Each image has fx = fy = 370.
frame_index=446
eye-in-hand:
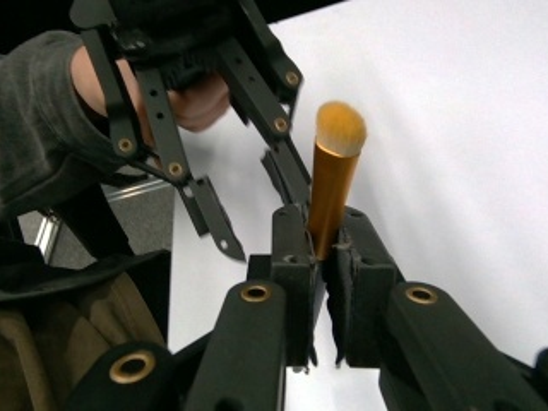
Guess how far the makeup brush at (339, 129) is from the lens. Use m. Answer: 0.066 m
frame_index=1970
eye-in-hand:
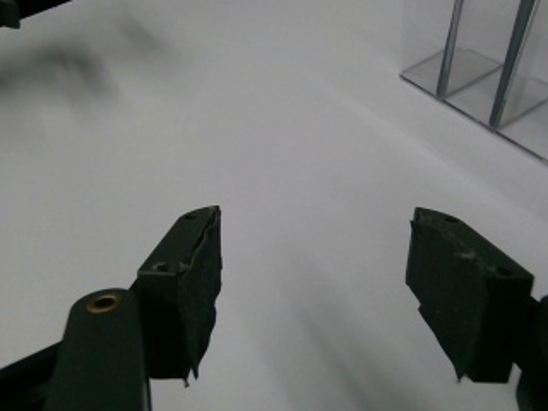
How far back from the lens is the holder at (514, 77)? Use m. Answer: 0.184 m
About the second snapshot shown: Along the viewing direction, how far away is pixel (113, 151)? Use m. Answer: 0.276 m
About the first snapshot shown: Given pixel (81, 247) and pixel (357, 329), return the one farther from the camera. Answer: Pixel (81, 247)
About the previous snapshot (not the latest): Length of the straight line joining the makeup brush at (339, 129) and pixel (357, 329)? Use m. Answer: 0.040 m
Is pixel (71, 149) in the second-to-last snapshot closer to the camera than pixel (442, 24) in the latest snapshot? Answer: No
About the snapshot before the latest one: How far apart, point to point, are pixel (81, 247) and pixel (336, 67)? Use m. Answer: 1.062 m
